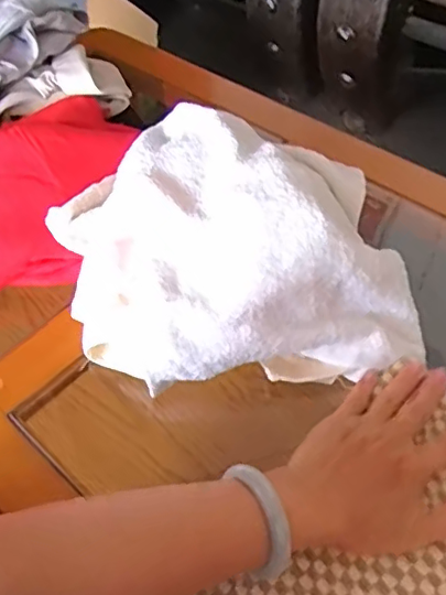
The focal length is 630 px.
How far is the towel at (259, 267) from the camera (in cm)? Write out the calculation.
Endpoints: (65, 248), (394, 250)
Real span ≈ 29.4 cm
Span in the image = √((394 − 65)² + (250 − 248)²) = 329 px
Distance = focal length × real span ÷ span in the image = 630 × 29.4 ÷ 329 = 56.3 cm
